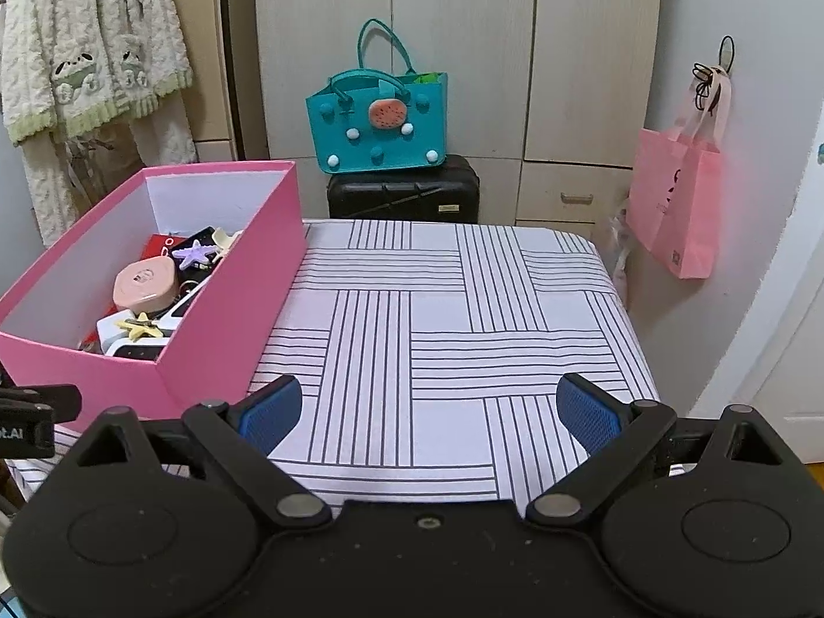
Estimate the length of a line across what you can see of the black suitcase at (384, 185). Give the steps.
Real size ≈ 35.2 cm
Opposite edges: (327, 184), (479, 189)
Size in pixels = sqrt((479 - 327)^2 + (189 - 184)^2) = 152 px
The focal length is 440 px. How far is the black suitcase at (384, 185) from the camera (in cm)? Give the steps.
Distance from the camera = focal length * real size / size in pixels = 440 * 35.2 / 152 = 101.9 cm
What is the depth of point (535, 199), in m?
1.231
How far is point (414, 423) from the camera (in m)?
0.308
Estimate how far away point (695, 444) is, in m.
0.078
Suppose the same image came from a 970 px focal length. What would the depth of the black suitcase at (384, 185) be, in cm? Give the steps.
Distance from the camera = focal length * real size / size in pixels = 970 * 35.2 / 152 = 224.6 cm
